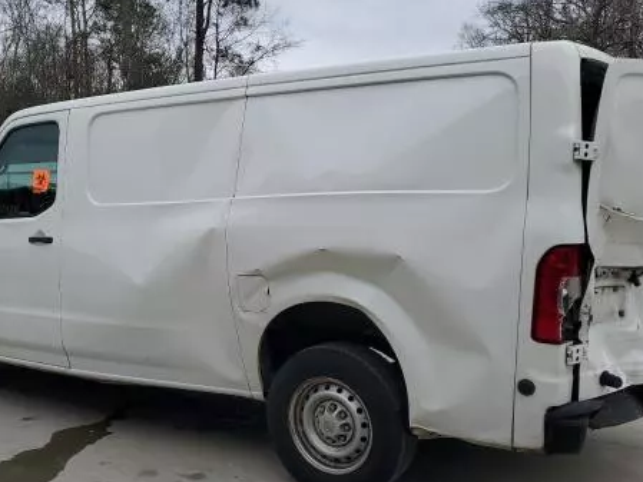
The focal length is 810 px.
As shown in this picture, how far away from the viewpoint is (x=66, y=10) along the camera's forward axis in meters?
31.6

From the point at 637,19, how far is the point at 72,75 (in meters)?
19.8

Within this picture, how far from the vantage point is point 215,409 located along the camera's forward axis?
5.67 m

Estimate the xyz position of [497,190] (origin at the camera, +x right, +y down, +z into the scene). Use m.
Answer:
(0.75, -0.21, 3.49)

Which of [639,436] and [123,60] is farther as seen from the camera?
[123,60]

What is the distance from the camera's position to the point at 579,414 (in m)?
3.42

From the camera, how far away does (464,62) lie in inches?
143

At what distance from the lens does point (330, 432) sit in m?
4.00

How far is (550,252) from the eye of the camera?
337cm

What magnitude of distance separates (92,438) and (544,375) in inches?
116

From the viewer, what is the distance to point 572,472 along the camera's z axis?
4.53 meters

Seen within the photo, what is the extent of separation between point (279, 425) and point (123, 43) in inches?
1050

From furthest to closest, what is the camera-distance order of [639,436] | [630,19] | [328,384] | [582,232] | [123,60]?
[123,60]
[630,19]
[639,436]
[328,384]
[582,232]

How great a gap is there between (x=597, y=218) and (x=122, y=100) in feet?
9.36

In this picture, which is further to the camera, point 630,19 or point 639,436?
point 630,19

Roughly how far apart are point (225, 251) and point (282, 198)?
0.45m

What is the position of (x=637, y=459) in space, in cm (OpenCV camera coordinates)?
(184, 128, 474)

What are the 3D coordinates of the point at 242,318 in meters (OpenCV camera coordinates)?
(-0.42, 0.41, 4.25)

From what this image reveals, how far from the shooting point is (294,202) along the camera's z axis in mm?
4058

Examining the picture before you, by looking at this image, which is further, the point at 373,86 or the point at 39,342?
the point at 39,342

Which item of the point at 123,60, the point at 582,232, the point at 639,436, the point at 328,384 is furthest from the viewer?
the point at 123,60

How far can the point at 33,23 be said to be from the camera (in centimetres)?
3451

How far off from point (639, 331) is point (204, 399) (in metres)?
3.17
